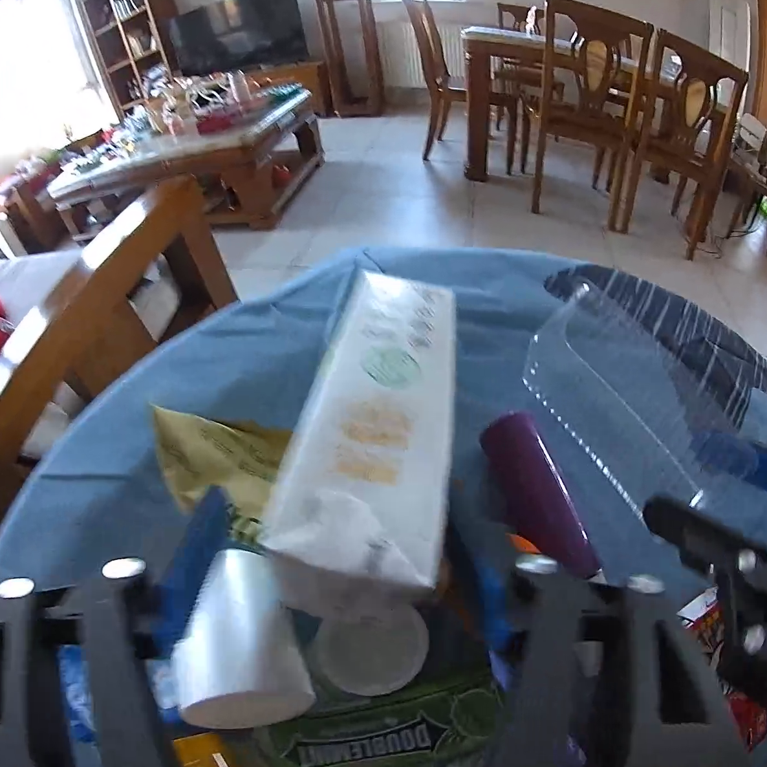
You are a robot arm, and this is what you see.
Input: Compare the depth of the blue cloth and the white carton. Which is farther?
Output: the blue cloth
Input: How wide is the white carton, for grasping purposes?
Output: 0.040 metres
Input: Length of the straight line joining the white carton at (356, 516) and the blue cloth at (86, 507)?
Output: 0.148 metres
